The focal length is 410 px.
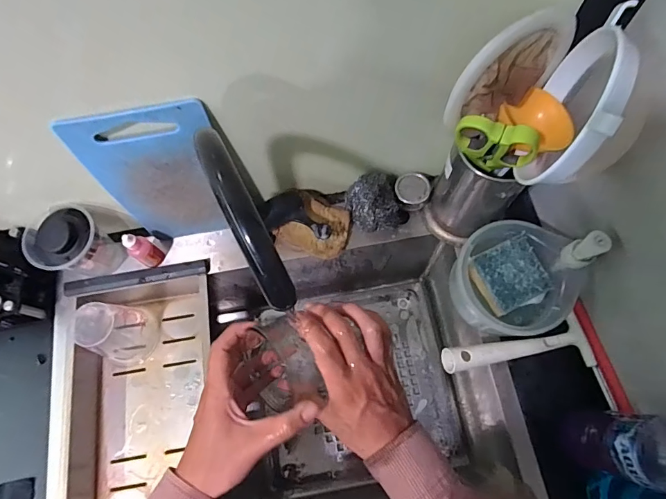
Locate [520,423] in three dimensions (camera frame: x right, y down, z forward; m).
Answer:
(0.232, 0.216, 0.506)

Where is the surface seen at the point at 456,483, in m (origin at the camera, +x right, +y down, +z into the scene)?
(0.111, 0.211, 0.368)

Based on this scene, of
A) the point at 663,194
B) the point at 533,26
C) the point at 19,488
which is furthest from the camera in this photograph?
the point at 19,488

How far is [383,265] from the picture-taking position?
2.284 ft

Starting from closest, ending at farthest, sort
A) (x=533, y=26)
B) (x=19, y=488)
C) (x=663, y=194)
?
(x=533, y=26)
(x=663, y=194)
(x=19, y=488)

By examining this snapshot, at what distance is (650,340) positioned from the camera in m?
0.42

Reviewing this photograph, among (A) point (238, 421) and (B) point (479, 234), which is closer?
(A) point (238, 421)

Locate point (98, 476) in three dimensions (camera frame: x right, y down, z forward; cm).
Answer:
(-31.5, 30.6, 55.2)

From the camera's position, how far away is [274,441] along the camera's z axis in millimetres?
355

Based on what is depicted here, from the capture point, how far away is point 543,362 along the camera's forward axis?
0.54m

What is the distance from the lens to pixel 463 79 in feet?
1.22

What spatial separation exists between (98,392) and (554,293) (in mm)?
626

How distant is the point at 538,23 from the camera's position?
35.1cm

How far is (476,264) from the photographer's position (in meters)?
0.50

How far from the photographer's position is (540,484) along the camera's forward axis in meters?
0.48

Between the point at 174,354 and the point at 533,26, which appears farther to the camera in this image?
the point at 174,354

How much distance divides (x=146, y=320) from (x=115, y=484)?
219 mm

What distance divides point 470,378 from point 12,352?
658 millimetres

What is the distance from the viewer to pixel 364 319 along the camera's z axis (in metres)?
0.40

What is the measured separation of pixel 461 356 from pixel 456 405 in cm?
24.1

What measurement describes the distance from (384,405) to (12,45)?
0.87 meters

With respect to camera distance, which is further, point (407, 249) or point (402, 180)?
point (407, 249)

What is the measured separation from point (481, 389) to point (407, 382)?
0.16 metres
